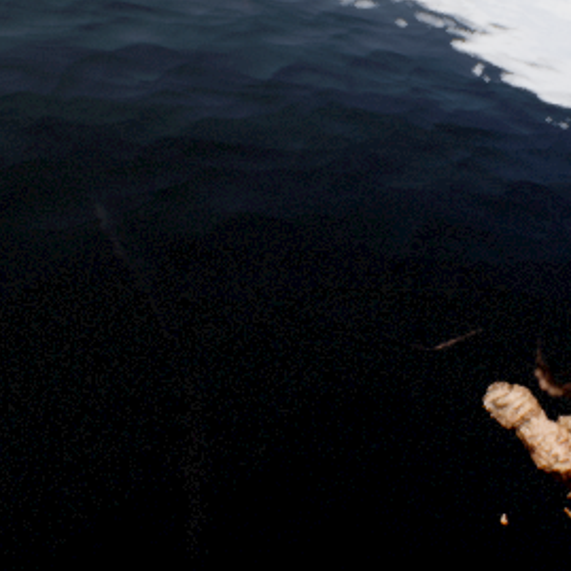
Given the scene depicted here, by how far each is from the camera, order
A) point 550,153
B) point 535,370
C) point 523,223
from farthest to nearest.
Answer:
point 550,153 → point 523,223 → point 535,370

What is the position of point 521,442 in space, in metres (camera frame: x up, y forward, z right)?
(-6.70, 28.71, 10.14)

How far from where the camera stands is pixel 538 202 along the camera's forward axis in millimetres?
43228

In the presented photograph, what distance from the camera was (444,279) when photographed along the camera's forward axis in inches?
1412

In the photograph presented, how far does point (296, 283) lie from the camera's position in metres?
33.9

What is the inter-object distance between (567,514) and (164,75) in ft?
120

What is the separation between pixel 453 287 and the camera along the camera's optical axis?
116ft

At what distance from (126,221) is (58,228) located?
2.94 metres

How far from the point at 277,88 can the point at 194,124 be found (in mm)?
8521

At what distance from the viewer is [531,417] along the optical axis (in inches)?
1144

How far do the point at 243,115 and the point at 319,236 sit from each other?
41.1ft

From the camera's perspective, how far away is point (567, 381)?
31.7 metres

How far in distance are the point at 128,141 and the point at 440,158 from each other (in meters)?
19.9

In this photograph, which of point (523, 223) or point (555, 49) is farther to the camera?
point (555, 49)

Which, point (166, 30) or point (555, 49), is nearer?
point (166, 30)

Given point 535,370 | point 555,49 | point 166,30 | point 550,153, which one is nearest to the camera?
point 535,370

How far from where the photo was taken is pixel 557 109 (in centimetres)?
5534

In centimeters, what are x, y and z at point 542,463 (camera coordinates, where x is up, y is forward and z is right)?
(-739, 2776, 1070)

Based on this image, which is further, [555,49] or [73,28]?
[555,49]

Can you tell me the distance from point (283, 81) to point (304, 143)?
8.33 meters

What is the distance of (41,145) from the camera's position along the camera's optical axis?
38863mm

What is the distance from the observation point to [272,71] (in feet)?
165

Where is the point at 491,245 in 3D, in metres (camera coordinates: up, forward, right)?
(2.37, 38.77, 12.20)
